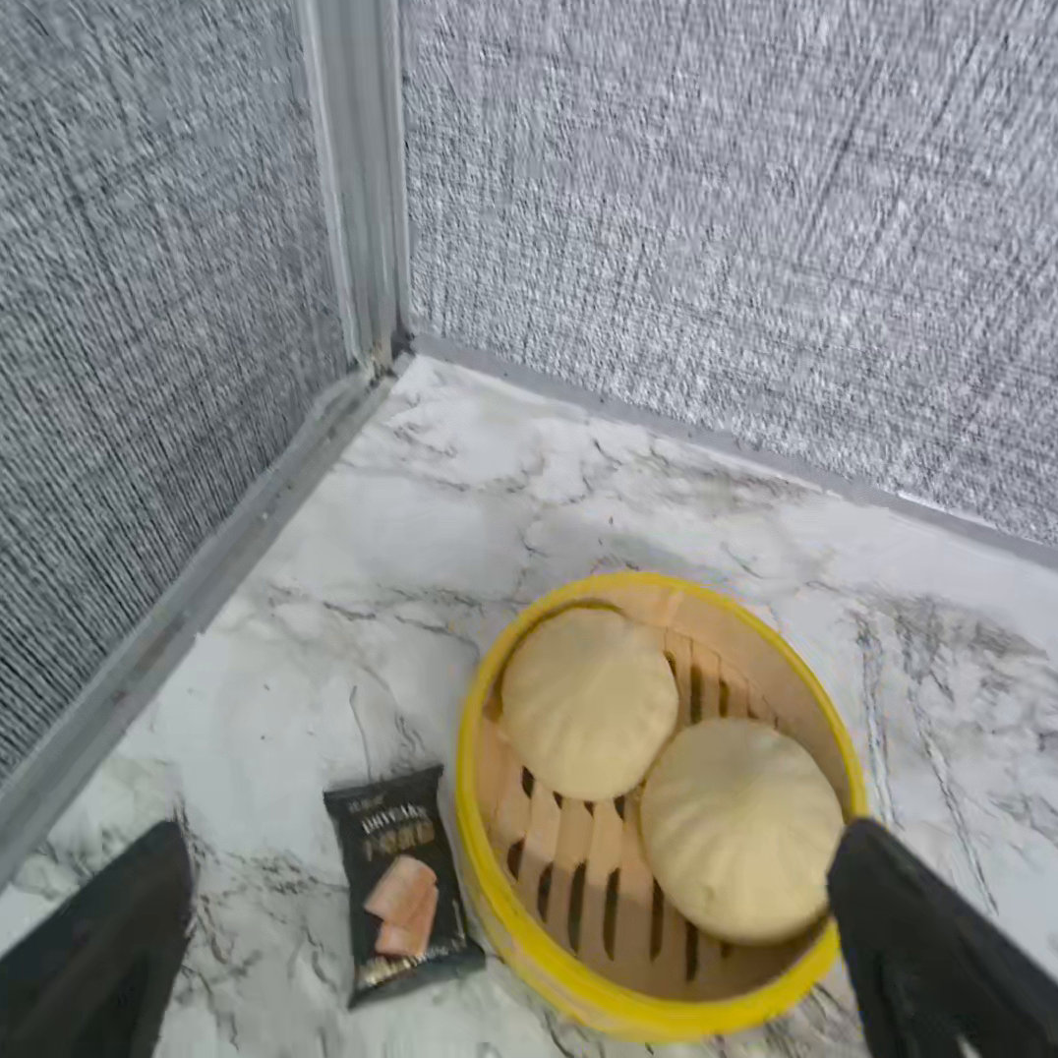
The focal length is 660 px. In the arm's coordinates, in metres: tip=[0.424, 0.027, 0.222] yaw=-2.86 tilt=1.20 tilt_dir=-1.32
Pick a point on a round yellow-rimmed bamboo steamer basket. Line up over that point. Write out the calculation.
Round yellow-rimmed bamboo steamer basket: at (581, 920)
Where the gripper would land: (456, 1027)
Gap right in the image ≈ 0.048 m
Gap up in the image ≈ 0.029 m
Image right, in the arm's axes = (cos(yaw), sin(yaw)) = (cos(-2.86), sin(-2.86)) = (-0.961, -0.278)
Image up, in the arm's axes = (-sin(yaw), cos(yaw)) = (0.278, -0.961)
Move = gap right × image right + gap up × image up = 0.048 × (-0.961, -0.278) + 0.029 × (0.278, -0.961) = (-0.038, -0.041) m
Target = tip + move = (0.424, 0.027) + (-0.038, -0.041) = (0.386, -0.014) m
Length of the move = √((-0.038)² + (-0.041)²) = 0.056 m
Already lined up (within 0.02 m)? 0.056 ≥ 0.02, so no
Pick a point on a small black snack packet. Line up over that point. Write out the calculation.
Small black snack packet: at (411, 941)
Where the gripper would land: (456, 1027)
Gap right in the image ≈ -0.018 m
Gap up in the image ≈ 0.024 m
Image right, in the arm's axes = (cos(yaw), sin(yaw)) = (cos(-2.86), sin(-2.86)) = (-0.961, -0.278)
Image up, in the arm's axes = (-sin(yaw), cos(yaw)) = (0.278, -0.961)
Move = gap right × image right + gap up × image up = -0.018 × (-0.961, -0.278) + 0.024 × (0.278, -0.961) = (0.024, -0.018) m
Target = tip + move = (0.424, 0.027) + (0.024, -0.018) = (0.448, 0.009) m
Length of the move = √(0.024² + (-0.018)²) = 0.030 m
Already lined up (within 0.02 m)? 0.030 ≥ 0.02, so no
